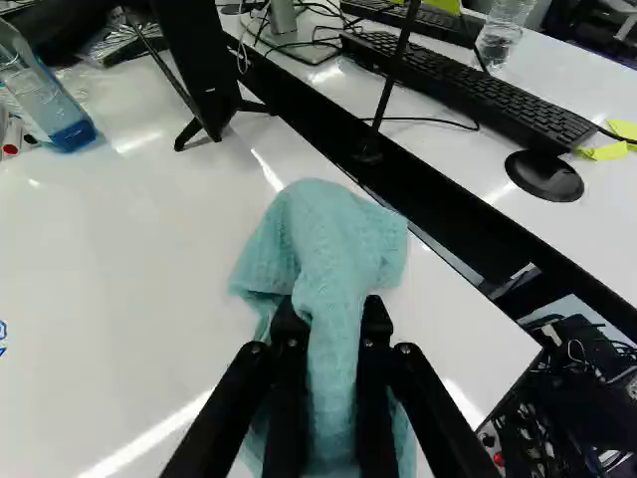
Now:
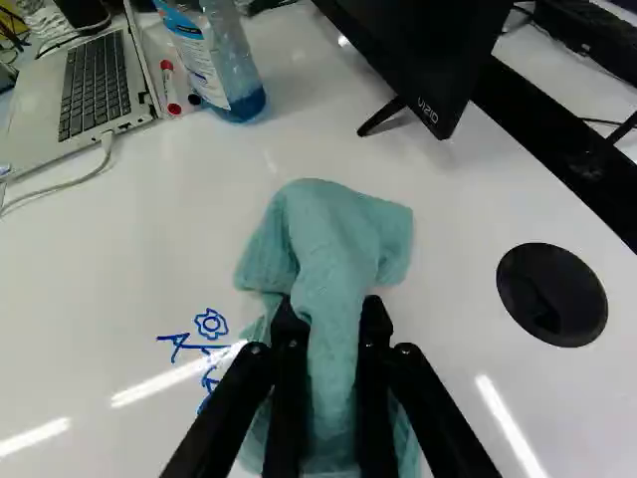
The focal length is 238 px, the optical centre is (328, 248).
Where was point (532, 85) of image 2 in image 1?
[329, 99]
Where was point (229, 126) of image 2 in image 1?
[62, 157]
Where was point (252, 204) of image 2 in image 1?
[58, 219]
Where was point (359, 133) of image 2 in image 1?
[176, 149]
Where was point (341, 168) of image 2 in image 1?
[152, 178]
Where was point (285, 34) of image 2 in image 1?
[134, 79]
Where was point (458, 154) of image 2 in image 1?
[258, 157]
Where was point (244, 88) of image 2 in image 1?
[62, 122]
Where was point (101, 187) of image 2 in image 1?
out of view
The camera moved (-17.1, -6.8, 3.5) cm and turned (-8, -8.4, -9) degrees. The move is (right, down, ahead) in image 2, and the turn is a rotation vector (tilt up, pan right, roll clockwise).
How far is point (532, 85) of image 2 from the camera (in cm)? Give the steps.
Match in image 1: (329, 99)
Lens distortion: too large to triangulate
Depth by eye ≈ 30.1 cm
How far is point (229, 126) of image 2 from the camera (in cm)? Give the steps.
Match in image 1: (62, 157)
Lens distortion: too large to triangulate
Depth by eye ≈ 30.8 cm
